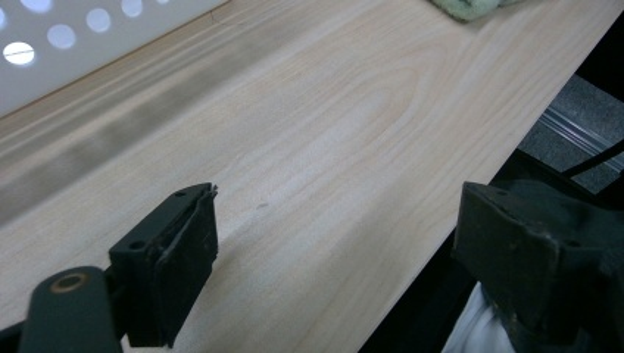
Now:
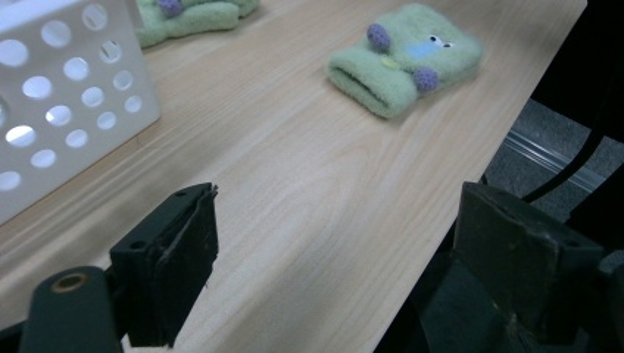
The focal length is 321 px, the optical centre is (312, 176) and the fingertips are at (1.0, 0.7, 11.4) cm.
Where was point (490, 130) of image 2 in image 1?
[575, 43]
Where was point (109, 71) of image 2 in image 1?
out of view
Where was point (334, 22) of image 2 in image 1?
out of view
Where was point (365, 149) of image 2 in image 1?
[443, 47]
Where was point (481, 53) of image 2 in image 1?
out of view
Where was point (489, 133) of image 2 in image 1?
[573, 45]
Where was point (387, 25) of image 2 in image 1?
out of view
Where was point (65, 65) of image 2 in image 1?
out of view
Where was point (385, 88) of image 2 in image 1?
out of view
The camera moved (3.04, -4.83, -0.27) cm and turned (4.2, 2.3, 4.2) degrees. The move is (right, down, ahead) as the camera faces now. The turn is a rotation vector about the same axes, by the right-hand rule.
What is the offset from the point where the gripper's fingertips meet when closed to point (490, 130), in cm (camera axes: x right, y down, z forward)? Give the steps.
In image 1: (575, 43)
Lens distortion: small
Without the rotation = (575, 43) rotated by (-4.2, -2.3, -4.2) degrees = (538, 56)
Parallax in y = 56 - 130 = -74 px
Pixels from centre = 56 - 176 = -120 px
Depth = (focal length * move down - pixels from centre * move ahead) / parallax = (321 * (-4.83) - (-120) * (-0.27)) / (-74) = (-1550.43 - 32.4) / (-74) = -1582.83 / (-74) = 21.4 cm
Right of the camera = (x - centre x) * depth / focal length = (490 - 312) * 21.4 / 321 = 11.9 cm
Down from the camera = (y - centre y) * depth / focal length = (130 - 176) * 21.4 / 321 = -3.1 cm
Offset = (right, down, depth) - fingertips = (11.9, -3.1, 21.4) - (1.0, 0.7, 11.4) = (10.9, -3.8, 10.0) cm
Would the fingertips close on that exact spot? no
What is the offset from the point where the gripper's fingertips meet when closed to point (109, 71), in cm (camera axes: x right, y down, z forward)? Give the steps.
In image 1: out of view, so can't triangulate
Depth ≈ 13.6 cm
Right of the camera = (x - centre x) * depth / focal length = (109 - 312) * 13.6 / 321 = -8.6 cm
Down from the camera = (y - centre y) * depth / focal length = (71 - 176) * 13.6 / 321 = -4.4 cm
Offset = (right, down, depth) - fingertips = (-8.6, -4.4, 13.6) - (1.0, 0.7, 11.4) = (-9.6, -5.1, 2.2) cm
Would the fingertips close on that exact spot? no
